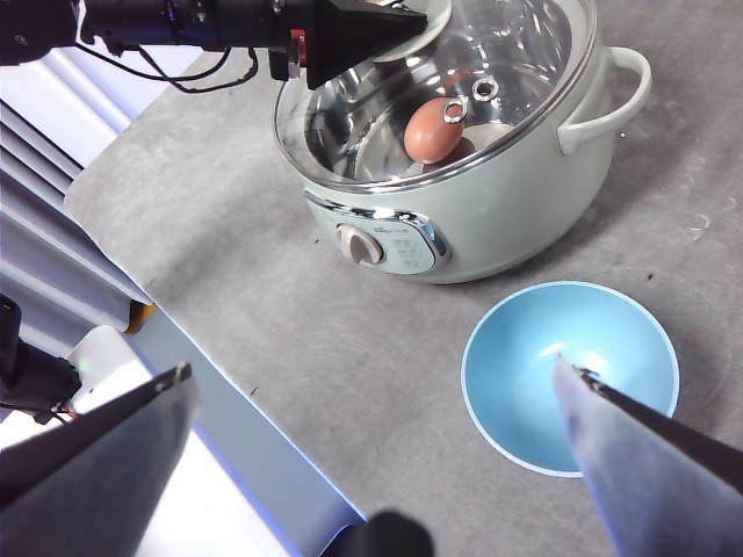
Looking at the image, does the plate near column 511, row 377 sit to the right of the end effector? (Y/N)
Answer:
Y
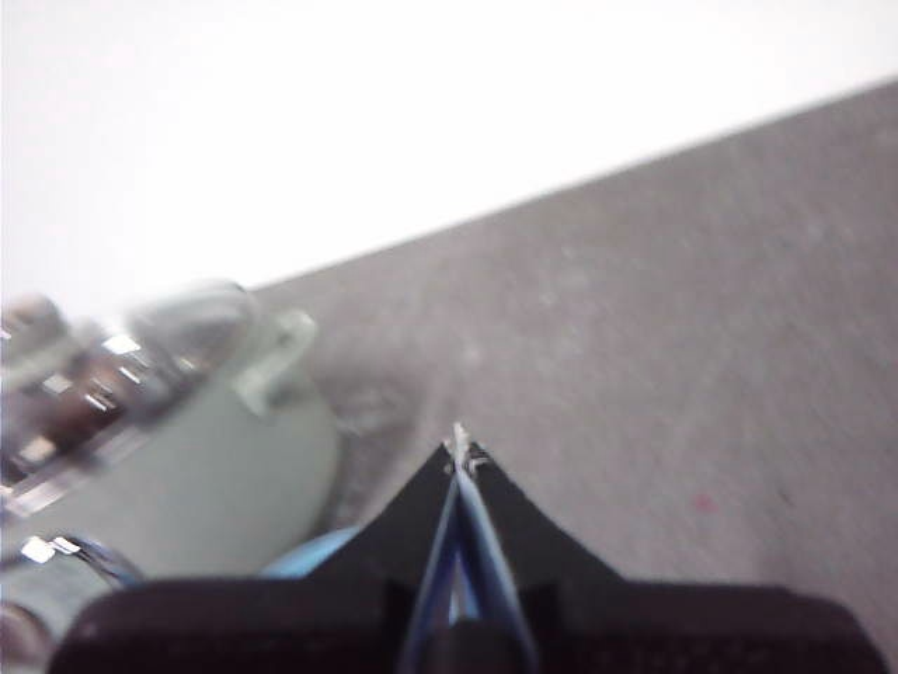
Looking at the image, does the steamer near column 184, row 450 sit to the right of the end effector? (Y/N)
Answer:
N
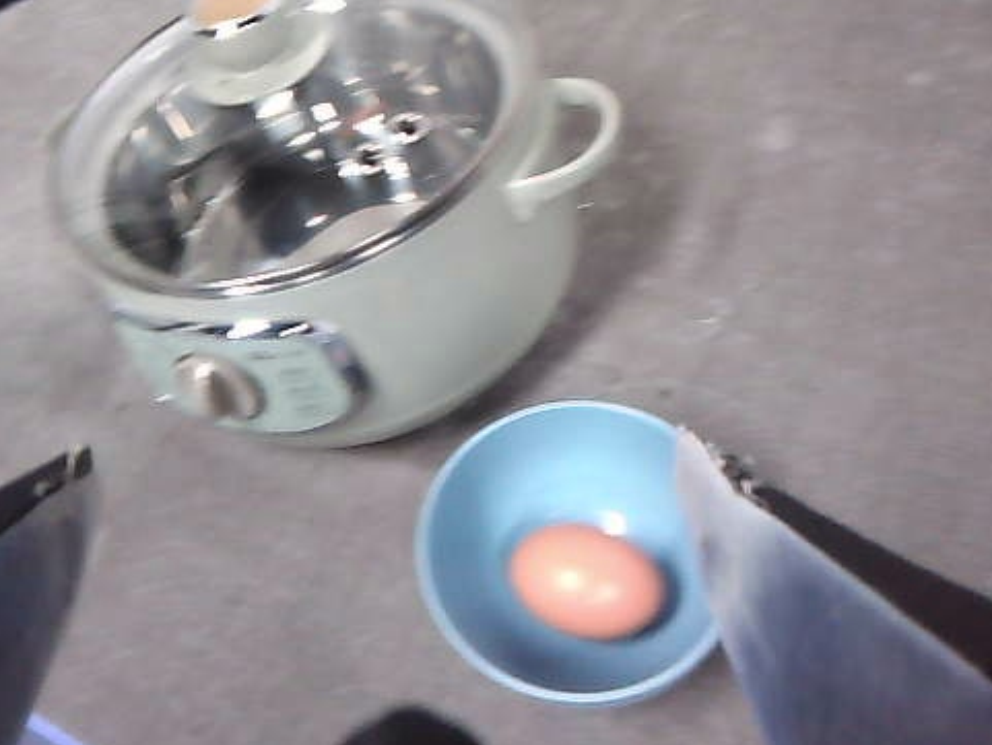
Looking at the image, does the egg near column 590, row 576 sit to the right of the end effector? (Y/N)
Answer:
Y
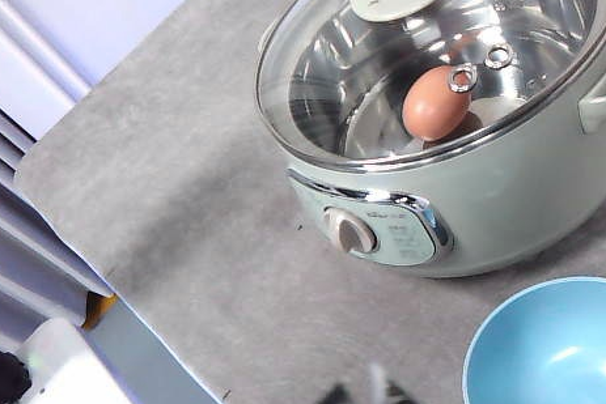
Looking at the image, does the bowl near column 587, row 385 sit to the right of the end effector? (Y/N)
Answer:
Y
